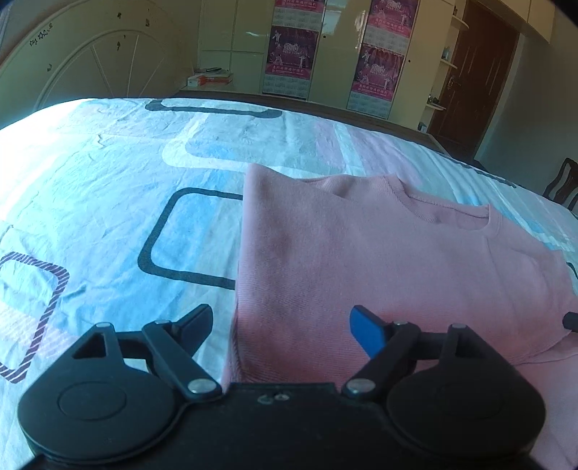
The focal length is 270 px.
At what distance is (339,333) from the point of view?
16.5 centimetres

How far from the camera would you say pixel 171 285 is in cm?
17.9

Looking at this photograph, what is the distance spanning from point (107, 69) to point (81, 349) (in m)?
1.302

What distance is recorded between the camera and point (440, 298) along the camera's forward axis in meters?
0.195

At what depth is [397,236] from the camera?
0.240m

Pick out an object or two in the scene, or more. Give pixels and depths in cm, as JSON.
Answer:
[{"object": "bed", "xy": [108, 188], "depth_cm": 23.6}, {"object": "pink sweatshirt", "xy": [361, 260], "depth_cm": 21.2}]

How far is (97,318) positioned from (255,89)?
2369 millimetres

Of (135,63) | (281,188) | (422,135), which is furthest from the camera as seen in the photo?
(422,135)

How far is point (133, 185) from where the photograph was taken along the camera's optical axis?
0.244 meters

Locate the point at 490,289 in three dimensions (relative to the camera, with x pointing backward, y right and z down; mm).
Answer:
(-210, 209, 44)

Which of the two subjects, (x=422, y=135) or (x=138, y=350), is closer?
(x=138, y=350)

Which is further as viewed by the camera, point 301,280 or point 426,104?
point 426,104

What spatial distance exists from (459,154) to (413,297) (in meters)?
3.515

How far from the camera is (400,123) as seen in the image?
216.2 cm

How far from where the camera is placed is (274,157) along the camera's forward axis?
1.034ft

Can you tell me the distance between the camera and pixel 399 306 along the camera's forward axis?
18.5cm

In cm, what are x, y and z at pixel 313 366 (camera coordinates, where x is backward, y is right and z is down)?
(-14.8, 1.8, 7.2)
